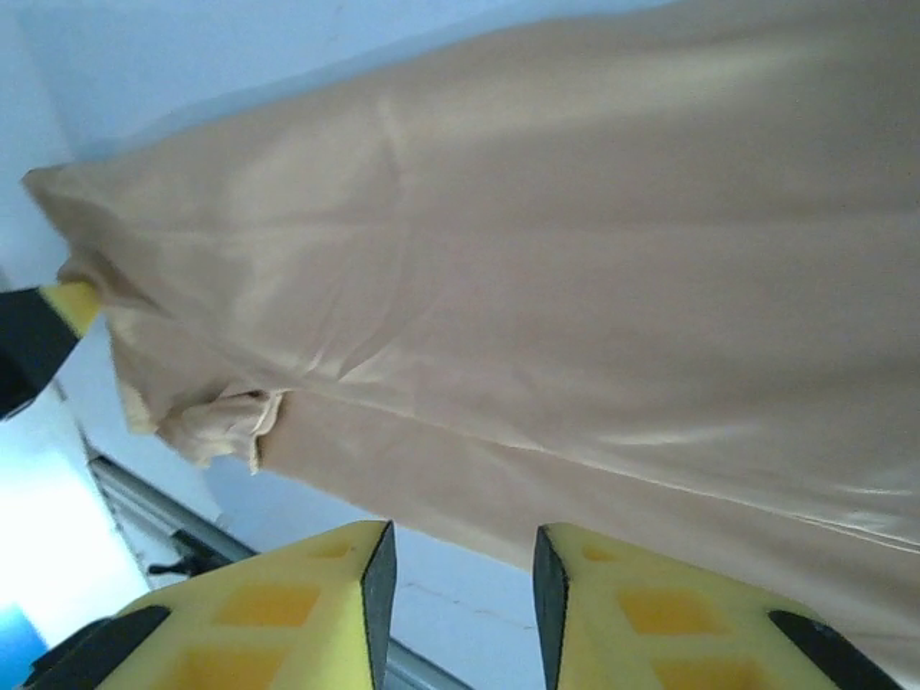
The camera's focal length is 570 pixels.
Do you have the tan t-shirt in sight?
Yes
